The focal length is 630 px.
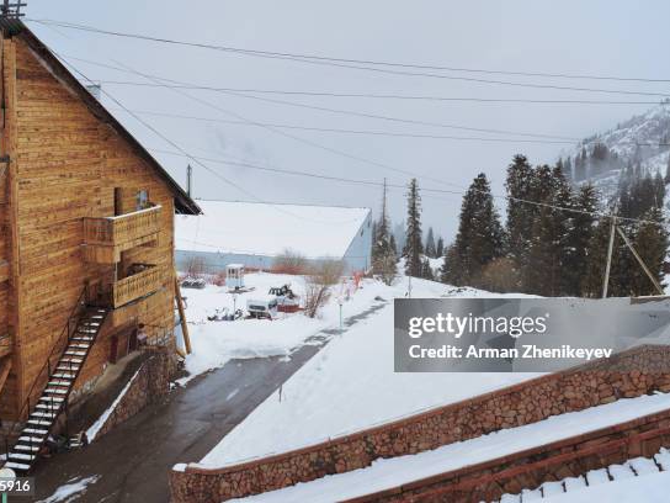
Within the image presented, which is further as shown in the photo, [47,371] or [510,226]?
[510,226]

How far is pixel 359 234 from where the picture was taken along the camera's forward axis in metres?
62.1

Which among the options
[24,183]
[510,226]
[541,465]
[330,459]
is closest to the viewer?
[541,465]

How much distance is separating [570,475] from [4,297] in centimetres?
1532

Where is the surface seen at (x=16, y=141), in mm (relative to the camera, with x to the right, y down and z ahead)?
(-8910, -3084, 17630)

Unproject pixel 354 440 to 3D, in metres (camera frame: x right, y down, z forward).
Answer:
(0.43, 4.29, 14.40)

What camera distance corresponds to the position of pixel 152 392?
22.8 meters

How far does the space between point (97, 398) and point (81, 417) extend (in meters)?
1.01

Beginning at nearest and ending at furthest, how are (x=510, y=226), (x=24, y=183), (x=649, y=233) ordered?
(x=24, y=183), (x=649, y=233), (x=510, y=226)

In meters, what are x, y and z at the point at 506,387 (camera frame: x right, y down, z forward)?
(3.74, 2.96, 13.86)

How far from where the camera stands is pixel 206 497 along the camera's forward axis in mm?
14664

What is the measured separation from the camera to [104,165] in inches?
856

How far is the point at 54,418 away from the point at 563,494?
14047 millimetres

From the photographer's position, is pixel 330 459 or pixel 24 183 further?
pixel 24 183

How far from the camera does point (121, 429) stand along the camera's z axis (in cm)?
2022

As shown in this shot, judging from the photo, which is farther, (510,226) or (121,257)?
(510,226)

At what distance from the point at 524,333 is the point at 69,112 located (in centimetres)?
1520

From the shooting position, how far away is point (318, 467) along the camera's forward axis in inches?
573

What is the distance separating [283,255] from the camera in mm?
56880

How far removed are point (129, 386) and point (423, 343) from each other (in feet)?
33.2

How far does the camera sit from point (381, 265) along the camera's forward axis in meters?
61.5

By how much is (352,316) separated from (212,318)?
28.9 feet

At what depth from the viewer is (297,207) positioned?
66.8 metres
